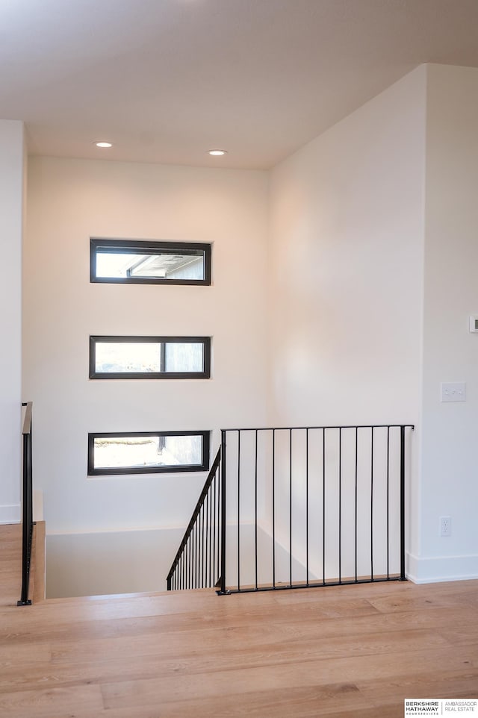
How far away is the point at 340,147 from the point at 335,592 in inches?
120

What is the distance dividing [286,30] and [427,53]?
32.3 inches

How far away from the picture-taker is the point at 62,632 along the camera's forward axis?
3.32m

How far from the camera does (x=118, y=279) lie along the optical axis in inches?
257

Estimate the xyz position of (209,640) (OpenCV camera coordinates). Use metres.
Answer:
(-0.13, 1.28, 3.24)

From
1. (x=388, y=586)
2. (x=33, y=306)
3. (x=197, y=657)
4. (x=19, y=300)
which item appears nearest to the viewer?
(x=197, y=657)

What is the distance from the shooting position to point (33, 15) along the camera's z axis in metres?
3.42

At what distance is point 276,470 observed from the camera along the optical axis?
6.57 m

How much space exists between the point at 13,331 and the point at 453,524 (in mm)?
3240

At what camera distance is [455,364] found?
4.08 meters

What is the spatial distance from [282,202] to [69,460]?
301cm

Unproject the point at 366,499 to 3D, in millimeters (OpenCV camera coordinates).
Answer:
(844, 933, 4730)

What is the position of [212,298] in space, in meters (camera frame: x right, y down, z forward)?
(-0.25, -0.58, 6.75)

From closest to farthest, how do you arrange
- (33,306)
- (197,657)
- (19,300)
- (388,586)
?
(197,657) → (388,586) → (19,300) → (33,306)

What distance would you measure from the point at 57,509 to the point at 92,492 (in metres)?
0.34

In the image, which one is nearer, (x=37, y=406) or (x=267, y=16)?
(x=267, y=16)

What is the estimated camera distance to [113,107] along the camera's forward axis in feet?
15.7

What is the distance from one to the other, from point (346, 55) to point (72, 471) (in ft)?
13.9

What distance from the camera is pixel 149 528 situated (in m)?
6.58

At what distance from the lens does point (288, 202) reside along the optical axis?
6.23 meters

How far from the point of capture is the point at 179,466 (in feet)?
22.2

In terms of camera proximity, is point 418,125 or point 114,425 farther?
point 114,425

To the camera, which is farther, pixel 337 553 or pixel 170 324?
pixel 170 324
